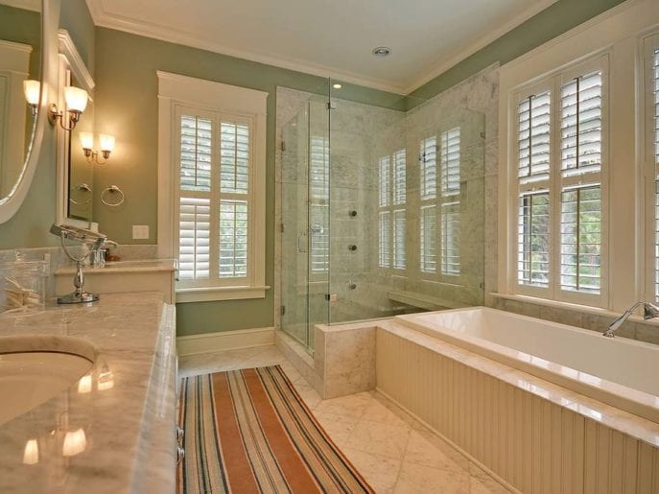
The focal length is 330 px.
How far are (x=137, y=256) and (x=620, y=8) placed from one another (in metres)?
3.78

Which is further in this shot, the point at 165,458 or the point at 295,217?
the point at 295,217

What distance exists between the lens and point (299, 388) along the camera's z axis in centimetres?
236

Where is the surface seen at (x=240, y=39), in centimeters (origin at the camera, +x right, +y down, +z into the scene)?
(-80, -187, 304)

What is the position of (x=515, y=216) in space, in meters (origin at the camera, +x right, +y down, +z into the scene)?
(1.44, -0.24, 2.53)

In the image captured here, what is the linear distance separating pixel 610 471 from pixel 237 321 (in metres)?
2.83

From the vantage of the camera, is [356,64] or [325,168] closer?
[325,168]

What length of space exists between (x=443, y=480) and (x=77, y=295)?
181 centimetres

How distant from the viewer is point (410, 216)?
128 inches

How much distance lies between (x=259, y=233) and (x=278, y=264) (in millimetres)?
363

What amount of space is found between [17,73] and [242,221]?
6.45 ft

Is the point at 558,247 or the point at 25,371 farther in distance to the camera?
the point at 558,247

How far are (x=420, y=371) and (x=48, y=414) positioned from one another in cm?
176

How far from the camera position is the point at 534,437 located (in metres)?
1.28

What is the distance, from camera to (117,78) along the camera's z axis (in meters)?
2.85

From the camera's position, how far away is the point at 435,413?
1.77 m

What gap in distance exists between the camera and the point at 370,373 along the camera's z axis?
229 centimetres

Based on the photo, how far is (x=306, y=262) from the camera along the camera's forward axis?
290cm

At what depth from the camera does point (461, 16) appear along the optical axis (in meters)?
2.61

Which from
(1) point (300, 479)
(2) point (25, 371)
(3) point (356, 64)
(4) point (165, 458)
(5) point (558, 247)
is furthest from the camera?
(3) point (356, 64)

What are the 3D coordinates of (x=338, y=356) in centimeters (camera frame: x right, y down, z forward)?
(6, 73, 222)

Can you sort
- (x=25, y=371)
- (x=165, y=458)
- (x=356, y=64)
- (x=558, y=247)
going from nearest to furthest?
1. (x=165, y=458)
2. (x=25, y=371)
3. (x=558, y=247)
4. (x=356, y=64)

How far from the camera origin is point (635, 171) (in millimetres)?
1829
